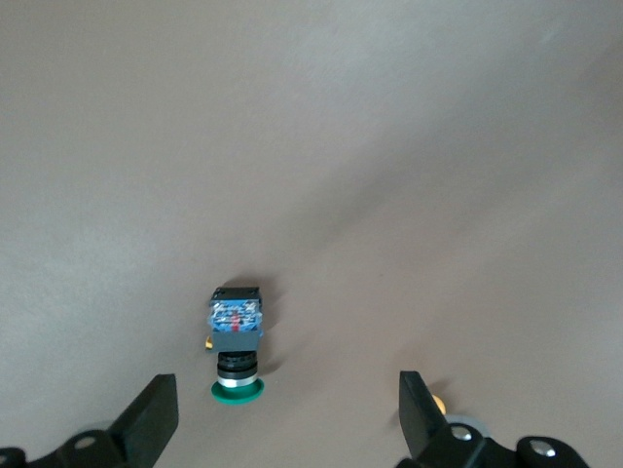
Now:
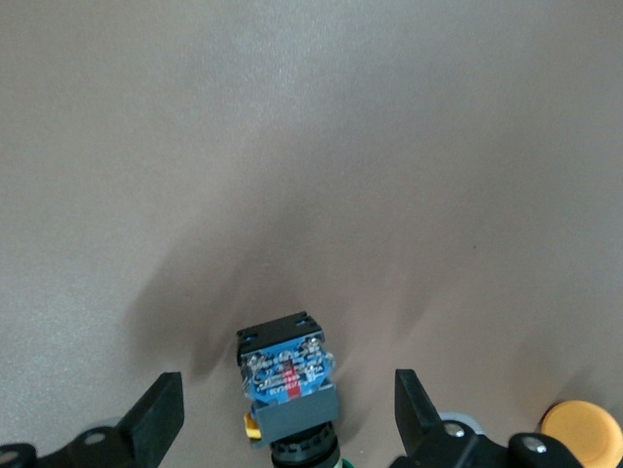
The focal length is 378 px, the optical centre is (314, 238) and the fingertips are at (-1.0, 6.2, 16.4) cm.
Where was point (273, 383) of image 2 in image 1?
[224, 320]
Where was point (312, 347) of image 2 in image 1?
[251, 307]
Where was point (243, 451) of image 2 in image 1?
[202, 353]
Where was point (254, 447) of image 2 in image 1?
[207, 352]
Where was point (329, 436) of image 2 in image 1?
[250, 360]
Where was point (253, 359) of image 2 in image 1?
[217, 304]
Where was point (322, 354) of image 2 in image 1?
[255, 312]
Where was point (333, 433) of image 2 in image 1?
[254, 359]
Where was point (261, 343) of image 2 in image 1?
[224, 297]
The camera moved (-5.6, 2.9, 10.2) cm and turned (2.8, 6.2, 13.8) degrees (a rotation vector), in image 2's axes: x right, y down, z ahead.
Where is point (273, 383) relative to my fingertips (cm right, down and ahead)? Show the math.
Match in image 1: (224, 320)
Lens distortion: small
Corrected for the turn = (224, 320) rotated by (-2.8, -6.2, -13.8) degrees = (204, 367)
Shift in x = 204 − 273 = -69 px
Pixels from centre = 204 − 314 = -110 px
Depth = (focal length × move right − pixels from centre × move ahead) / shift = (378 × (-5.6) − (-110) × 10.2) / (-69) = (-2116.8 − (-1122)) / (-69) = -994.8 / (-69) = 14.4 cm
Right of the camera = (x − centre x) × depth / focal length = (273 − 314) × 14.4 / 378 = -1.6 cm
Down from the camera = (y − centre y) × depth / focal length = (383 − 238) × 14.4 / 378 = 5.5 cm
Offset = (right, down, depth) − fingertips = (-1.6, 5.5, 14.4) − (-1.0, 6.2, 16.4) = (-0.6, -0.7, -2.0) cm
Between the fingers? yes
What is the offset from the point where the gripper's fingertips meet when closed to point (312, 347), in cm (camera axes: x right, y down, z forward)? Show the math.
Match in image 1: (251, 307)
Lens distortion: small
Corrected for the turn = (251, 307) rotated by (-2.8, -6.2, -13.8) degrees = (229, 346)
Shift in x = 229 − 312 = -83 px
Pixels from centre = 229 − 314 = -85 px
Depth = (focal length × move right − pixels from centre × move ahead) / shift = (378 × (-5.6) − (-85) × 10.2) / (-83) = (-2116.8 − (-867)) / (-83) = -1249.8 / (-83) = 15.1 cm
Right of the camera = (x − centre x) × depth / focal length = (312 − 314) × 15.1 / 378 = -0.1 cm
Down from the camera = (y − centre y) × depth / focal length = (347 − 238) × 15.1 / 378 = 4.4 cm
Offset = (right, down, depth) − fingertips = (-0.1, 4.4, 15.1) − (-1.0, 6.2, 16.4) = (0.9, -1.8, -1.3) cm
Between the fingers? no
